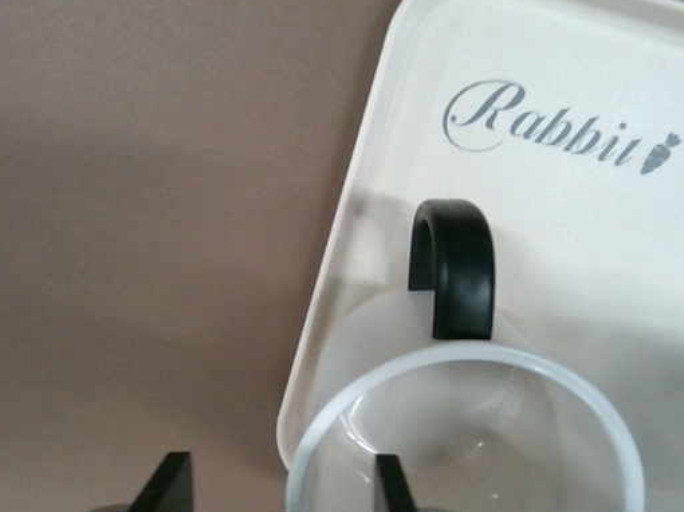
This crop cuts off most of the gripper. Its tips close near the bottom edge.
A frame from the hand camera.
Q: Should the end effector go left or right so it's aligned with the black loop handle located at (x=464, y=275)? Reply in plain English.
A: Aligning the TCP with the black loop handle located at (x=464, y=275) requires a shift to the right.
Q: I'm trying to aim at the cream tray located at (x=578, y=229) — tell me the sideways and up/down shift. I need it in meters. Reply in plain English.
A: Relative to where the gripper currently aims, the cream tray located at (x=578, y=229) lies 0.114 meters to the right and 0.086 meters up.
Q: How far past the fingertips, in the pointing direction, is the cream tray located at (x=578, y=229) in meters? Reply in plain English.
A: Ignoring sideways offset, the cream tray located at (x=578, y=229) is ahead of the fingertips along the tool axis by 0.047 meters.
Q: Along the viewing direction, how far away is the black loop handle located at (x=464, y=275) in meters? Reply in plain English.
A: The distance between the lens and the black loop handle located at (x=464, y=275) is 0.137 meters.
